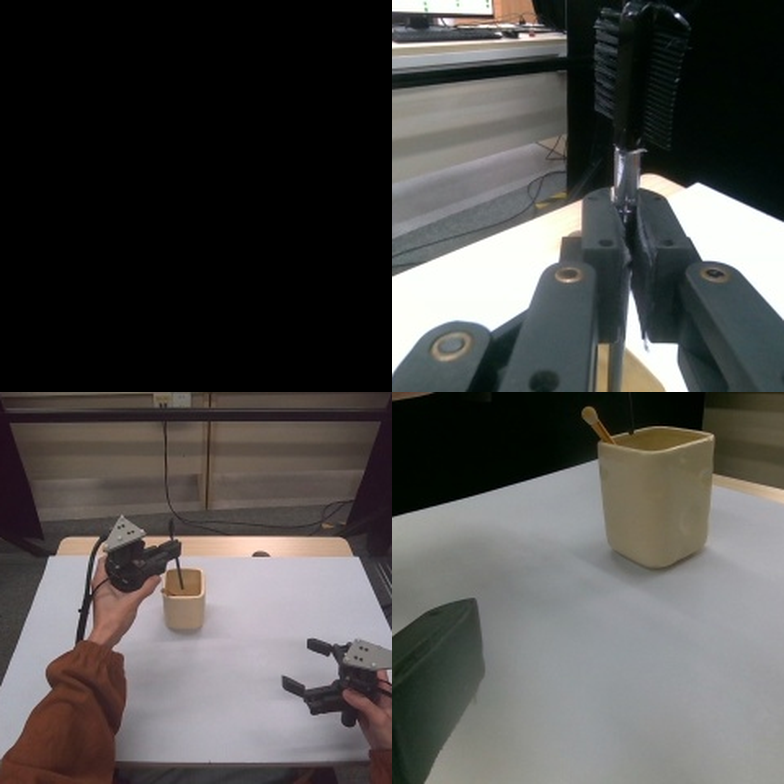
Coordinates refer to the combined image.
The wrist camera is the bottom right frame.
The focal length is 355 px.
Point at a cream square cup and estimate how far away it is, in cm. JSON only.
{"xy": [657, 497], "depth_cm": 28.7}
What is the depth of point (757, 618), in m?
0.27
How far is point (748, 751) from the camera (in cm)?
18.2
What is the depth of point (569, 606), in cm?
29.9
